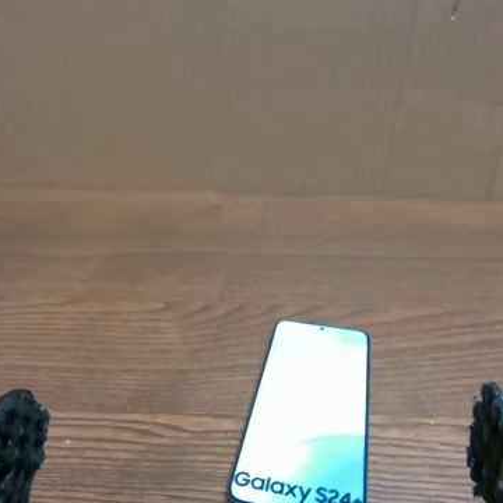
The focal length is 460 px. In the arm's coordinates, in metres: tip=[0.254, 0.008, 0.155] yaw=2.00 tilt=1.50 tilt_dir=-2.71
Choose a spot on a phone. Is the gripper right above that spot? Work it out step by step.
Phone: at (299, 465)
Where the gripper would land: below the image
Error right in the image ≈ 0.029 m
Error up in the image ≈ 0.098 m
Image right, in the arm's axes = (cos(yaw), sin(yaw)) = (cos(2.00), sin(2.00)) = (-0.416, 0.909)
Image up, in the arm's axes = (-sin(yaw), cos(yaw)) = (-0.909, -0.416)
Move = error right · image right + error up · image up = 0.029 · (-0.416, 0.909) + 0.098 · (-0.909, -0.416) = (-0.101, -0.014) m
New position = tip + move = (0.254, 0.008) + (-0.101, -0.014) = (0.153, -0.006) m
Length of the move = √((-0.101)² + (-0.014)²) = 0.102 m
Lined up (within 0.02 m)? 0.102 ≥ 0.02, so no
